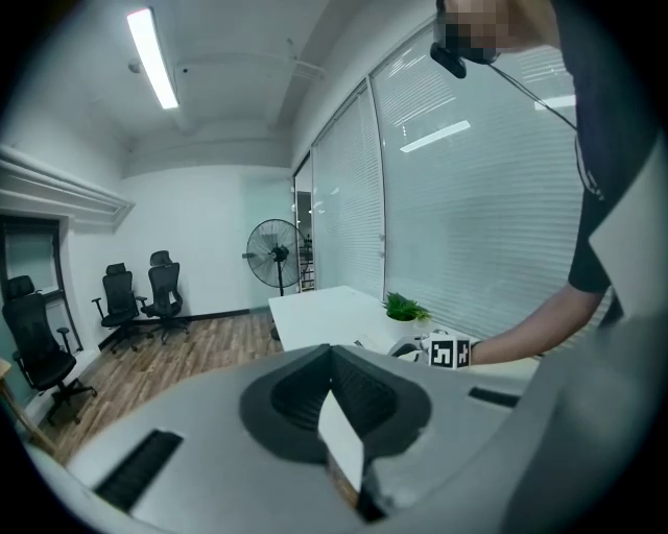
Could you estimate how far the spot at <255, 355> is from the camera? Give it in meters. ~1.474 m
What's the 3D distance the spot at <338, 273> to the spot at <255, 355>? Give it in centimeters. ~127.2 cm
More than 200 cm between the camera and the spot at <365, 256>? no
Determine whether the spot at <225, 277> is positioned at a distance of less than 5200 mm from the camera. yes
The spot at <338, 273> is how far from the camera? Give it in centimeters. ~135.3 cm
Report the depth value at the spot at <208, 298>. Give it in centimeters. ~206.2 cm
